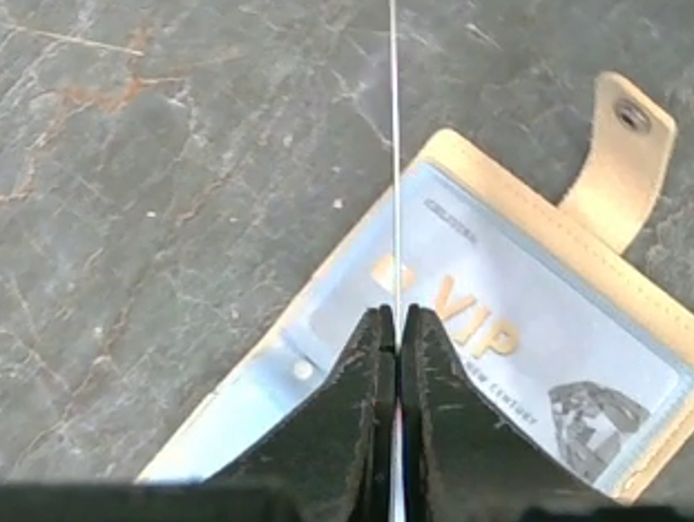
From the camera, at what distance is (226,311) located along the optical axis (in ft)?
0.867

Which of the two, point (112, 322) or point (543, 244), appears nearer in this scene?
point (543, 244)

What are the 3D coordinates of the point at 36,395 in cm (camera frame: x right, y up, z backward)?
(-9.6, -4.2, -28.1)

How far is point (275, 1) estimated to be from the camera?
11.11 inches

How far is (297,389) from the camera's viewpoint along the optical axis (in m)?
0.244

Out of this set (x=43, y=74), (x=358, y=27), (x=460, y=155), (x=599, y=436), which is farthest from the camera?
(x=43, y=74)

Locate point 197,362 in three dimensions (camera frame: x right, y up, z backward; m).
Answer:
(-0.044, -0.030, -0.264)

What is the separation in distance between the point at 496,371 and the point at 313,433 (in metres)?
0.138

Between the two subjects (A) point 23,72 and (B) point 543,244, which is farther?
(A) point 23,72

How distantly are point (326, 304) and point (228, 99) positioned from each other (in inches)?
3.11

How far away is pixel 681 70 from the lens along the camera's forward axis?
23.1cm

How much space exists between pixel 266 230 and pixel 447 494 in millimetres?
196

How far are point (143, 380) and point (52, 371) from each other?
33 mm

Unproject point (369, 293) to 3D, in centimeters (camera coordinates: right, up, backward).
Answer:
(0.6, -0.9, -24.2)

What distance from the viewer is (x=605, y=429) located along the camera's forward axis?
213 mm

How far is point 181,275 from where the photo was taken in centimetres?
27.3

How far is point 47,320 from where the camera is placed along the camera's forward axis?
286 millimetres

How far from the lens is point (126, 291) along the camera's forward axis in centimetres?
27.8

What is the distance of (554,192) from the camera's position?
23.7 centimetres

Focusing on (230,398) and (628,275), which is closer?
(628,275)

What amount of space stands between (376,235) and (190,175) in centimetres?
6.9

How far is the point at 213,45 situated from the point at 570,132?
0.398 feet

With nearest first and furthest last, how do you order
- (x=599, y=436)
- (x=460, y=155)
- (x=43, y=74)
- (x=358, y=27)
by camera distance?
(x=599, y=436) < (x=460, y=155) < (x=358, y=27) < (x=43, y=74)
